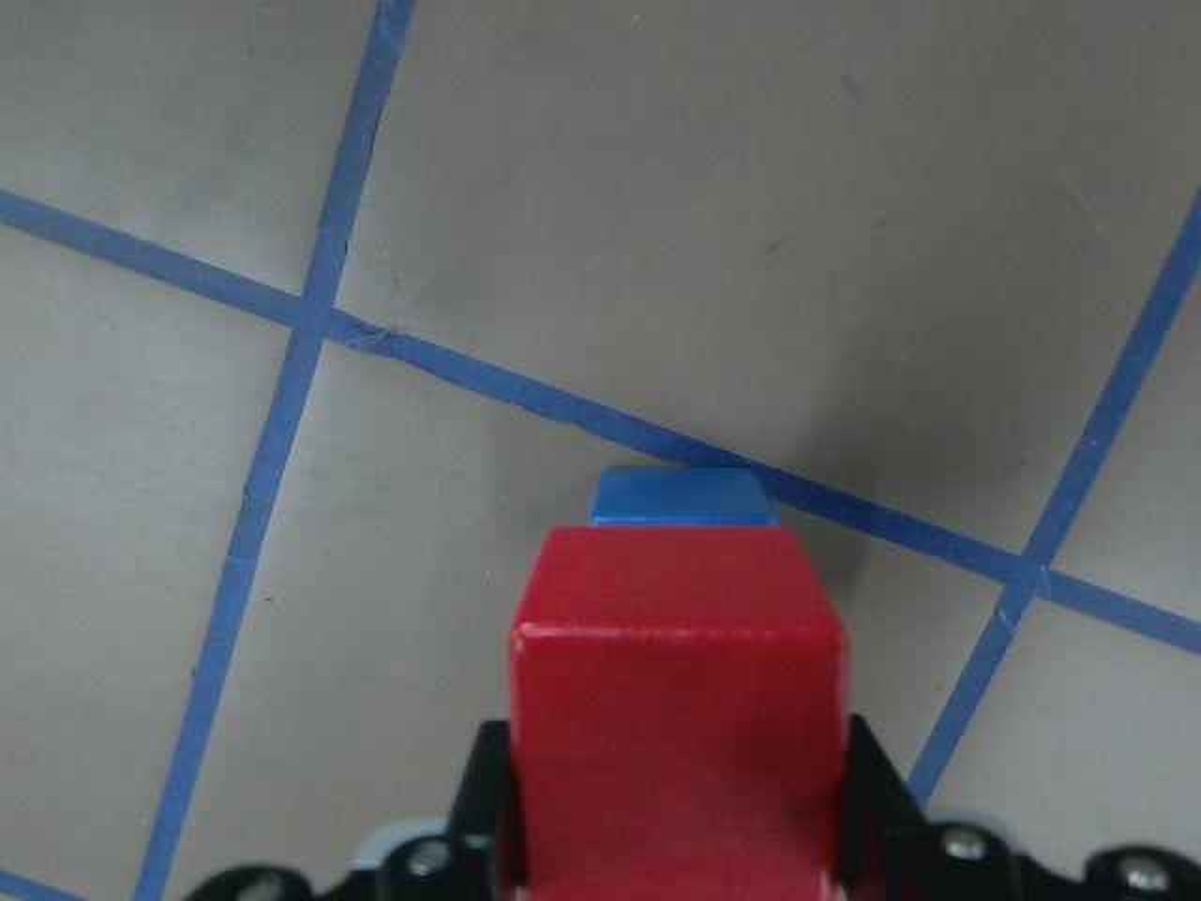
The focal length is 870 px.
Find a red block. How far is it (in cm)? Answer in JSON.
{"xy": [678, 656], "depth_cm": 12.9}
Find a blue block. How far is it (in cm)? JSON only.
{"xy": [740, 488], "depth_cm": 24.9}
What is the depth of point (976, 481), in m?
0.270
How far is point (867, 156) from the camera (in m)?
0.250
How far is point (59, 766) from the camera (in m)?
0.307
